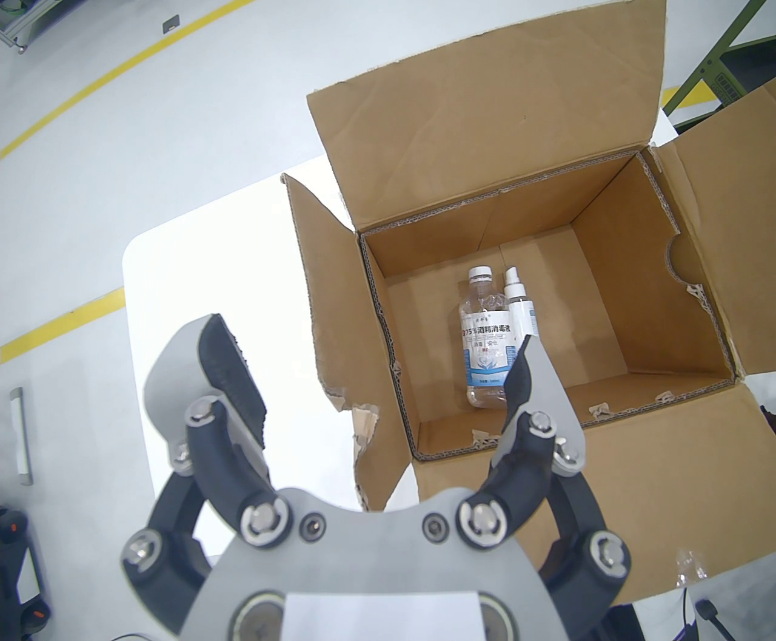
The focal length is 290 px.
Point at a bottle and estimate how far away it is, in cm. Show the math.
Position in the image: (488, 343)
Edges: (481, 266), (494, 408)
Span in the image = √((494 − 481)² + (408 − 266)²) = 143 px
Physical span ≈ 18.3 cm
Distance from the camera = focal length × physical span / span in the image = 290 × 18.3 / 143 = 37.1 cm
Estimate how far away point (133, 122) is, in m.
1.41
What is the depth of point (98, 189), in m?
1.38
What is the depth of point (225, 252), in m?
0.51
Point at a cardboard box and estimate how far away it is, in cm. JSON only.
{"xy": [502, 147], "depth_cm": 26.1}
